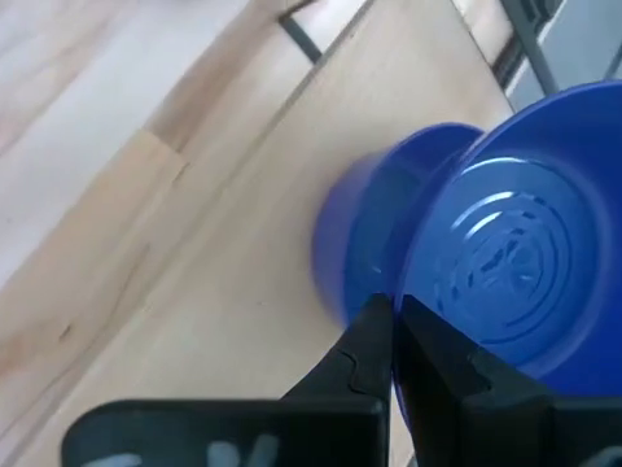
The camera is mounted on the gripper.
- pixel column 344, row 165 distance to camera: 20.2 cm
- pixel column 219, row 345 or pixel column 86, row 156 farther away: pixel column 86, row 156
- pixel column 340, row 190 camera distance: 19.7 cm
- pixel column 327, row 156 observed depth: 19.7 cm
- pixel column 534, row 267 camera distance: 14.4 cm
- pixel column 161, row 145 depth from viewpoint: 30.5 cm
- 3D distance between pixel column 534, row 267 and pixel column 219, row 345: 13.0 cm
